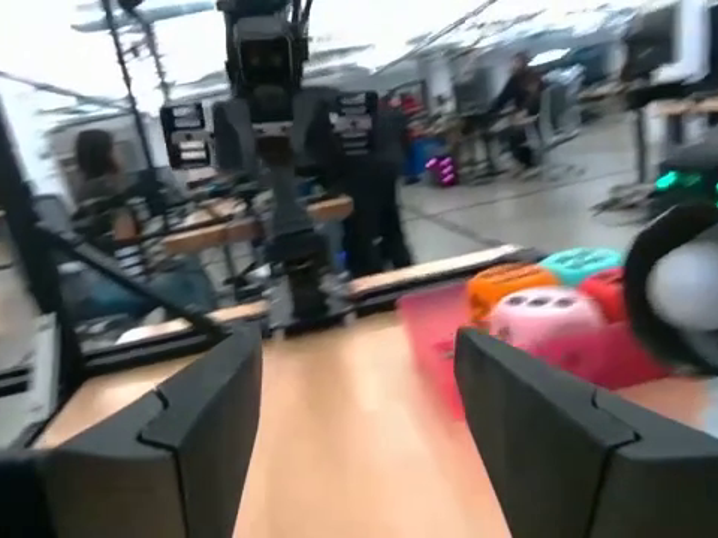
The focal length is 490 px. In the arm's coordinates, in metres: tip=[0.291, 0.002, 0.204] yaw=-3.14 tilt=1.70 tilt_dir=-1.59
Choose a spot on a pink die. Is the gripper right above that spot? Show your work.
Pink die: pixel (539, 314)
Where the gripper would land: below the picture
Error right in the picture ≈ 0.160 m
Error up in the picture ≈ 0.312 m
Picture right, in the arm's axes = (cos(yaw), sin(yaw)) = (cos(-3.14), sin(-3.14)) = (-1.000, -0.002)
Picture up, in the arm's axes = (-sin(yaw), cos(yaw)) = (0.002, -1.000)
Move = error right × picture right + error up × picture up = 0.160 × (-1.000, -0.002) + 0.312 × (0.002, -1.000) = (-0.159, -0.312) m
Goal = tip + move = (0.291, 0.002) + (-0.159, -0.312) = (0.132, -0.310) m
Distance to move = √((-0.159)² + (-0.312)²) = 0.350 m
Lined up (within 0.02 m)? 0.350 ≥ 0.02, so no
